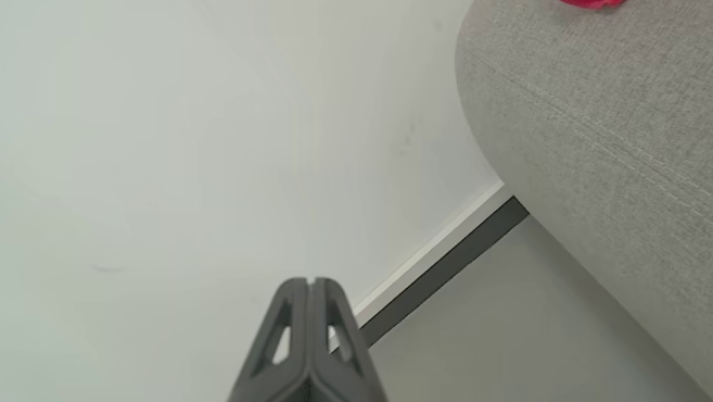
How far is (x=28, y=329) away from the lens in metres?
0.633

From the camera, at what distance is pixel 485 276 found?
28.23 inches

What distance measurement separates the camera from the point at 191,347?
0.707m

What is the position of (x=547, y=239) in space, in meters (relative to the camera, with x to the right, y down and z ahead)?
(0.239, 0.050, 0.683)

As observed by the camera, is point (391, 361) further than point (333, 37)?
Yes

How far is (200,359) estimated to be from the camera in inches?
28.34

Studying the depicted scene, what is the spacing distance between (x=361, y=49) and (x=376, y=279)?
309 mm

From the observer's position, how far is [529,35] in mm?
345

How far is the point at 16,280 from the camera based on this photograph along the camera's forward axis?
60.0 centimetres

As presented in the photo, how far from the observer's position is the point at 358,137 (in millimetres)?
622

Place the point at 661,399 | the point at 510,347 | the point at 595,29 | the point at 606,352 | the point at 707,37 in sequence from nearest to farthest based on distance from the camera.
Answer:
the point at 707,37 → the point at 595,29 → the point at 661,399 → the point at 606,352 → the point at 510,347

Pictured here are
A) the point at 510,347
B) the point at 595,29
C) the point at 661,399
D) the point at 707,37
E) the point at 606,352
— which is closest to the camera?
the point at 707,37

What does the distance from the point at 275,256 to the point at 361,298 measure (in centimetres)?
14.5

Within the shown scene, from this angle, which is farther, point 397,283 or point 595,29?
point 397,283

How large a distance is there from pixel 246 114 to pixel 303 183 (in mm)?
106

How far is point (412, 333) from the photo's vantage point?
0.743 m

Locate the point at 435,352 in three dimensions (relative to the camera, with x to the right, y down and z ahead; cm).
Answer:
(10.3, 20.2, 69.2)

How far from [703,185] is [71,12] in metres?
0.522

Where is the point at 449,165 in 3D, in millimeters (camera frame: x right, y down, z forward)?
(112, -42, 669)

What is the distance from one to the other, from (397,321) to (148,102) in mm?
448

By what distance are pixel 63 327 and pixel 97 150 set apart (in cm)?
25.8

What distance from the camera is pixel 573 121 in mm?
292

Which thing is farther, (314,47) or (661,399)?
(314,47)
